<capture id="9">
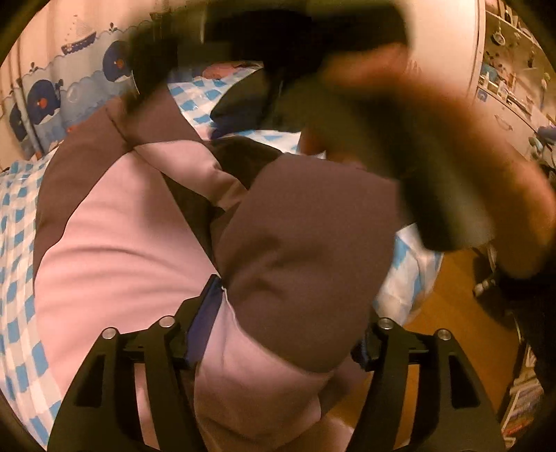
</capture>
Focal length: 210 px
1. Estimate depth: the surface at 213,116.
approximately 596 millimeters
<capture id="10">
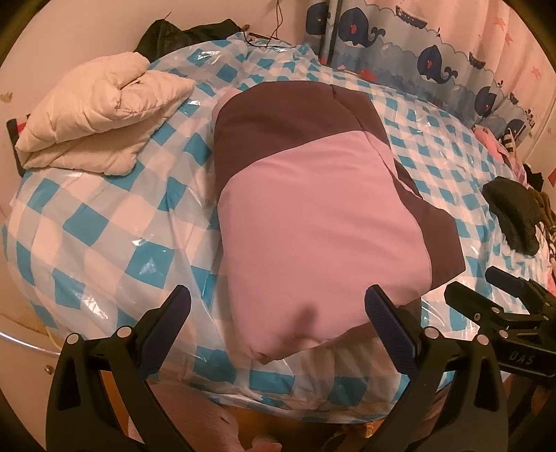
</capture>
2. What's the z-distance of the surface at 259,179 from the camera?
approximately 217 millimeters
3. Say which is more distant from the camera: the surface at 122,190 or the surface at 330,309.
the surface at 122,190
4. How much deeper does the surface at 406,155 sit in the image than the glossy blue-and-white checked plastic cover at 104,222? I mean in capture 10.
approximately 328 millimeters
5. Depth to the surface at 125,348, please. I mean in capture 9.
approximately 63 millimeters
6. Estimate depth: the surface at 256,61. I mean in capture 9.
approximately 86 millimeters
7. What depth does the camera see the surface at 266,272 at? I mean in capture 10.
approximately 184 millimeters
